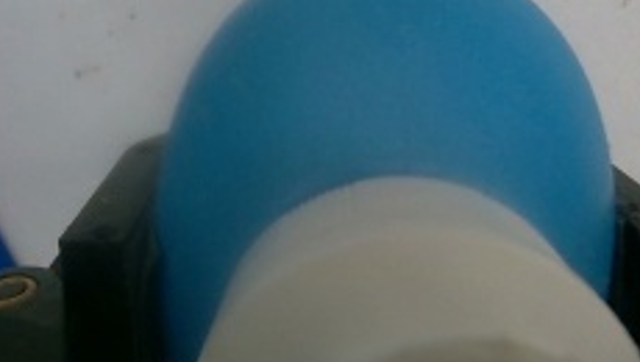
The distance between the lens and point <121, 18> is 22.0 cm.
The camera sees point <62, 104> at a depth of 23.0 cm.
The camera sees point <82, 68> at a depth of 22.6 cm.
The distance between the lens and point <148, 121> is 23.2 cm.
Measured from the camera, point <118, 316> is 7.6 cm away.
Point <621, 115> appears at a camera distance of 23.1 cm.
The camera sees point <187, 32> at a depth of 22.1 cm.
